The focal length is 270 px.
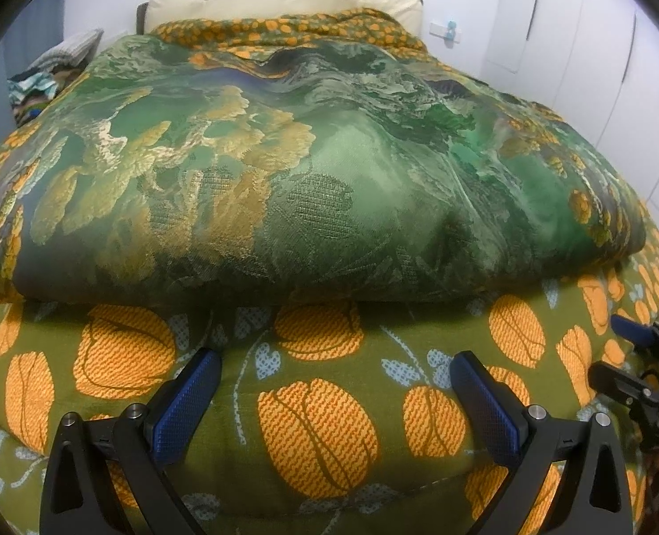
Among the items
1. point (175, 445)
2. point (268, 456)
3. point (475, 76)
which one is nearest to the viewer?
point (175, 445)

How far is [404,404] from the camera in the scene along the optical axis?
10.1 cm

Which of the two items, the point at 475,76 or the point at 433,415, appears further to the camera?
the point at 475,76

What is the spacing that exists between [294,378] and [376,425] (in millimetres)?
39

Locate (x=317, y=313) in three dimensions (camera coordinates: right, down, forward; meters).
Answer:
(-0.005, 0.021, 0.125)

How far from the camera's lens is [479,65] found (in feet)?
4.628

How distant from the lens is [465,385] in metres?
0.091

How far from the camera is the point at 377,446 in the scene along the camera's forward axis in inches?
3.46

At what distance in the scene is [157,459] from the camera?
0.047 m

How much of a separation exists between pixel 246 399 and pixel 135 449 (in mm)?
56

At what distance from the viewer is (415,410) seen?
0.100m

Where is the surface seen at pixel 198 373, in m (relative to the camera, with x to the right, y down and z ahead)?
(-0.047, 0.037, 0.083)

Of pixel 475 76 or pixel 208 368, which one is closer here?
pixel 208 368

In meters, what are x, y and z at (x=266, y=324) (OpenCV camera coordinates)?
(-0.029, 0.026, 0.120)

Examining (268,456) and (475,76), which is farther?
(475,76)

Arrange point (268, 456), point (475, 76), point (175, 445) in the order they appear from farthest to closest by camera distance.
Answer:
1. point (475, 76)
2. point (268, 456)
3. point (175, 445)

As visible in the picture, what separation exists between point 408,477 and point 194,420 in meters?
0.083

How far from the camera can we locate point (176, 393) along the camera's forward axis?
0.229ft

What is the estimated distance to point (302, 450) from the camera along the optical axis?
83 mm

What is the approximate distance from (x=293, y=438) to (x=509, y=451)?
0.074 m

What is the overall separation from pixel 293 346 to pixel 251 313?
0.080ft

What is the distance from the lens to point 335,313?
0.126 meters
